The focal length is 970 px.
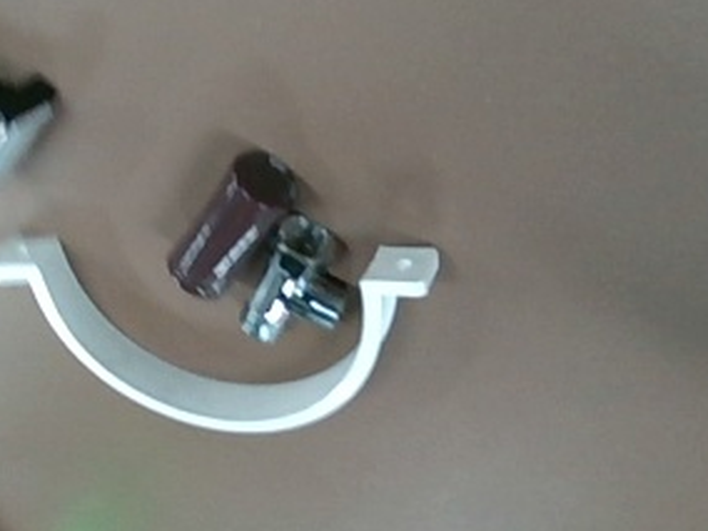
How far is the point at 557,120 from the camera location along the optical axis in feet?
1.125

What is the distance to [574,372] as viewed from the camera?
1.334ft

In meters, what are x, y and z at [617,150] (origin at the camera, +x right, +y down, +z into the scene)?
(0.092, -0.040, 0.344)

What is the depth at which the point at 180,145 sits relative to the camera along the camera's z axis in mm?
388

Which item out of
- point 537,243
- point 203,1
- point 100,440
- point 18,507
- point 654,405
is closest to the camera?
point 203,1

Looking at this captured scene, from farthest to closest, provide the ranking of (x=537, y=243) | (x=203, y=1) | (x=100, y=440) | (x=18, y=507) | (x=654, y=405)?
(x=18, y=507) → (x=100, y=440) → (x=654, y=405) → (x=537, y=243) → (x=203, y=1)

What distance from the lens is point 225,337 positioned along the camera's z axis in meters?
0.445

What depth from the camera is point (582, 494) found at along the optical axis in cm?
44.7

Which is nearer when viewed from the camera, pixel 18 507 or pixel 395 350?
pixel 395 350

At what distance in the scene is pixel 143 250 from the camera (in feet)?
1.397

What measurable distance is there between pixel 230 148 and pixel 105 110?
0.176ft

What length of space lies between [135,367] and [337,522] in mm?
137

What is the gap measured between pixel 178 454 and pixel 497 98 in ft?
0.871

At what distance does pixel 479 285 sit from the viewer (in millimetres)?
392

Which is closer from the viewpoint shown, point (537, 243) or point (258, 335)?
point (537, 243)

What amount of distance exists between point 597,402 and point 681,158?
12.1 cm

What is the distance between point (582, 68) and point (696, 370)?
13.8cm

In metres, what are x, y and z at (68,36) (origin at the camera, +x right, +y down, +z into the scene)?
(-0.111, -0.089, 0.371)

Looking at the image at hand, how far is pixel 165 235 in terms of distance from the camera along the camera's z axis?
16.45 inches

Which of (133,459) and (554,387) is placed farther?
(133,459)

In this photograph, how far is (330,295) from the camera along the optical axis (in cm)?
39.8

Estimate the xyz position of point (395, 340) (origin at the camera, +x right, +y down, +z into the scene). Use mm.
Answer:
(17, 32, 420)

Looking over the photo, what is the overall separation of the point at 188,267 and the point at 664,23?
20.0 cm
